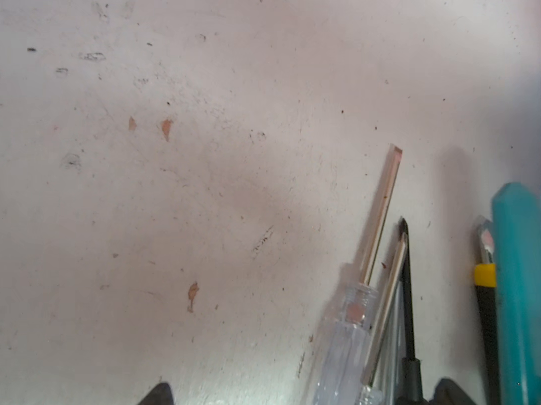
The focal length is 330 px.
Could you estimate how far the point at (507, 36) is from the camera?
[1] 22 centimeters
[2] 35 centimeters
1
Is it the point at (494, 160) or the point at (243, 401) that's closer to the camera?
[1] the point at (494, 160)
[2] the point at (243, 401)
2
what is distance of the point at (520, 373) to the camera
[1] 3 centimeters
[2] 6 centimeters
[3] 27 centimeters
[4] 13 centimeters
4
How far back from the lens is the point at (202, 153)?
[1] 20 centimeters
[2] 14 centimeters
[3] 29 centimeters
[4] 42 centimeters
2
Let me know the depth of the point at (141, 74).
[1] 7 centimeters
[2] 5 centimeters
[3] 14 centimeters
[4] 10 centimeters
3
How far is the point at (289, 153) from where the picture was taken?
[1] 11 centimeters
[2] 16 centimeters
[3] 8 centimeters
2
So how far is the point at (243, 401) from the point at (289, 153)?
[1] 19 centimeters
[2] 10 centimeters
2
